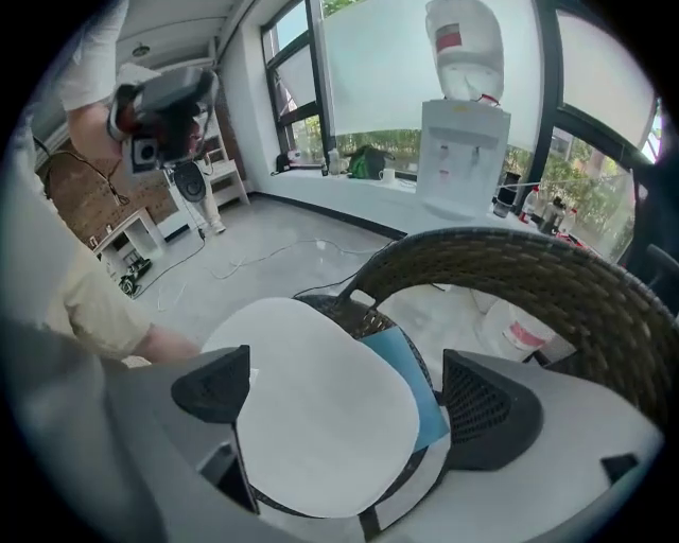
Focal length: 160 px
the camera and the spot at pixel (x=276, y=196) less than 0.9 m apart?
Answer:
no
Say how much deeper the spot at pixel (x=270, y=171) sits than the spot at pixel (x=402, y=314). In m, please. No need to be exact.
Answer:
about 1.1 m
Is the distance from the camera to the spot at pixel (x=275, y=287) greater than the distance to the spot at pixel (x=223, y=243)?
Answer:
no
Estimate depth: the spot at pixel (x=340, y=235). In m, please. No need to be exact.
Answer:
about 1.3 m
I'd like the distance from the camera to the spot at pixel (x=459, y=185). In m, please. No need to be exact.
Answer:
about 0.5 m
